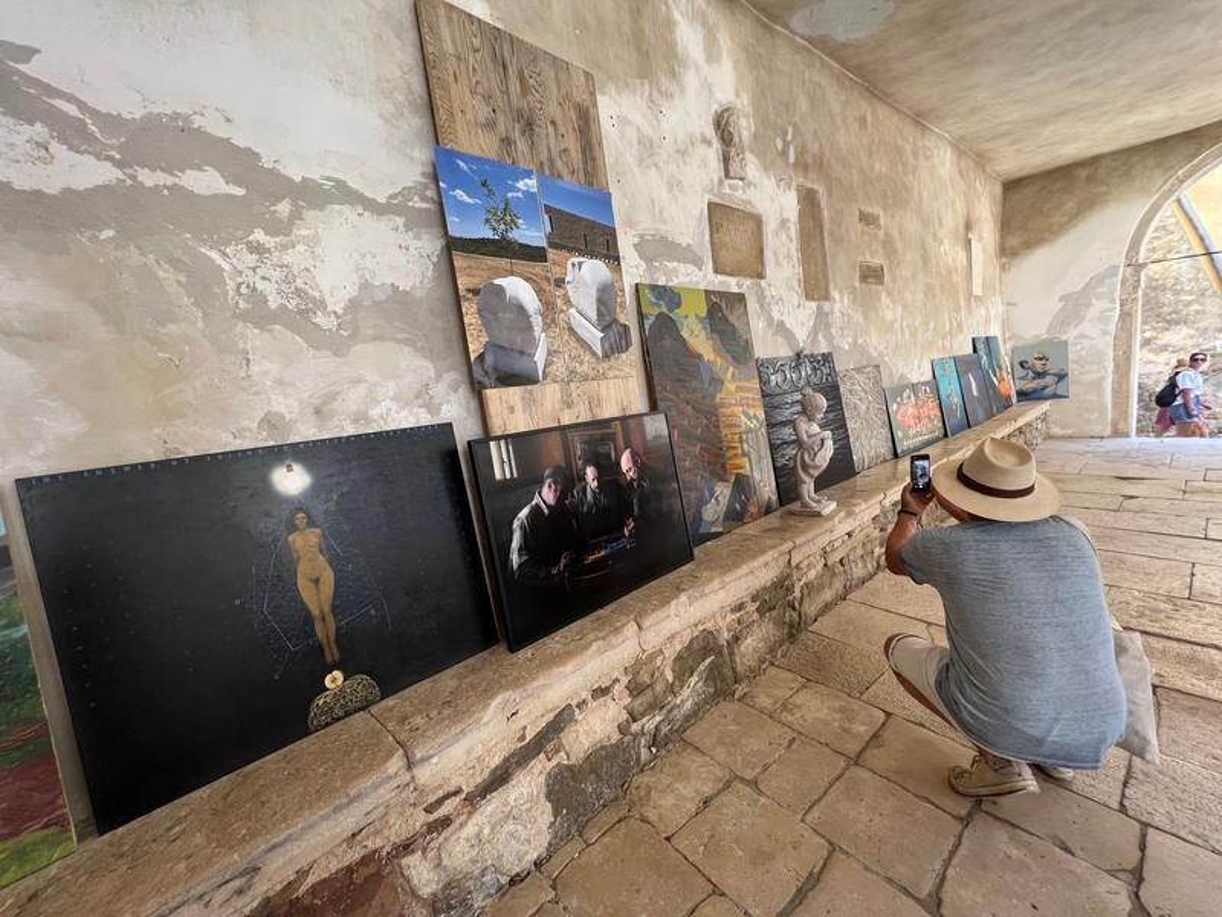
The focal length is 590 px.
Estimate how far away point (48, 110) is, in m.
1.21
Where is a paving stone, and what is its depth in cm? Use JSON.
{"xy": [1074, 826], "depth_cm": 149.2}
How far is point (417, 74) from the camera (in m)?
1.69
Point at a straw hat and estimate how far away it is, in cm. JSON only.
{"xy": [998, 483], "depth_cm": 146.9}
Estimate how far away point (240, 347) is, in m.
1.40
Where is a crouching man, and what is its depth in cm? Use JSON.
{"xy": [1008, 622], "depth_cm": 144.1}
